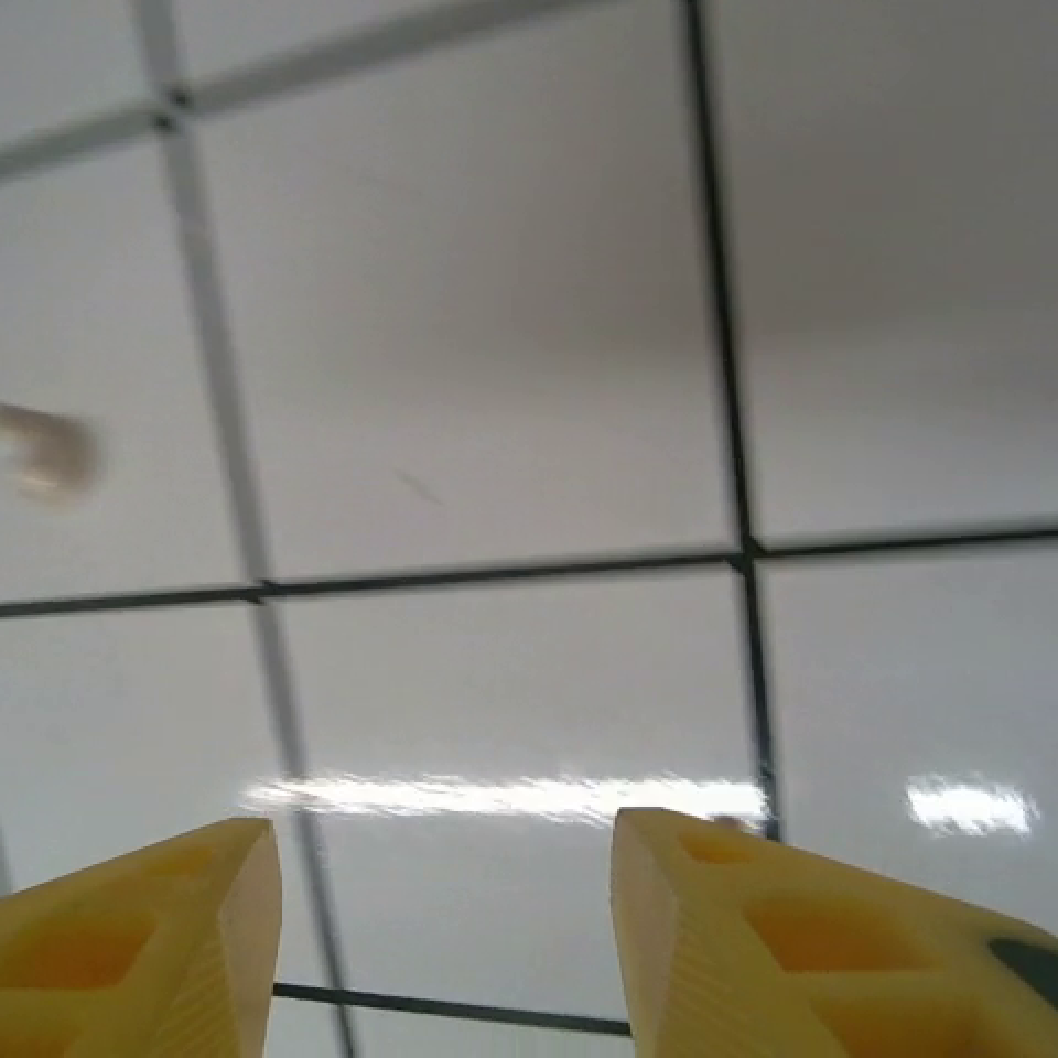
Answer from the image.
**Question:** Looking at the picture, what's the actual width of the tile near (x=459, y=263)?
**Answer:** Around 9.1 cm.

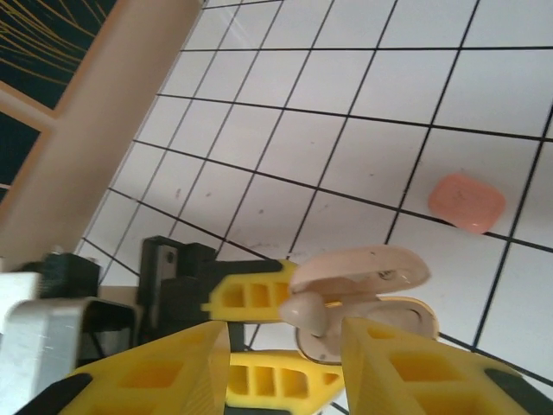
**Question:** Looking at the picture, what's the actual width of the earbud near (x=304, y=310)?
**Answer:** Around 1.7 cm.

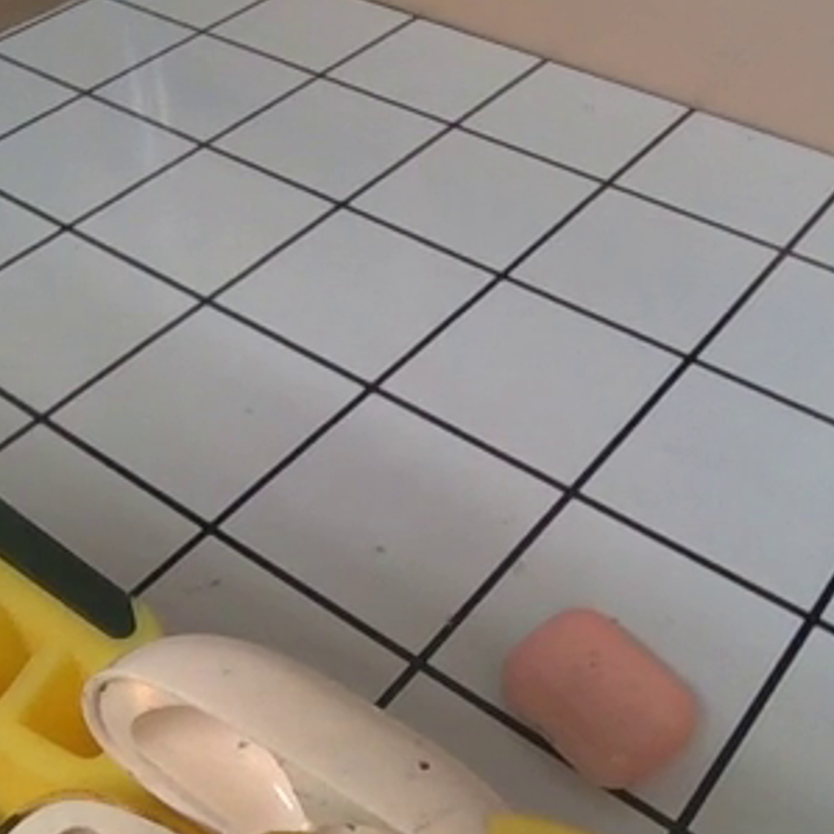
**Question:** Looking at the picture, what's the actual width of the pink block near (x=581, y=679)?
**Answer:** Around 5.8 cm.

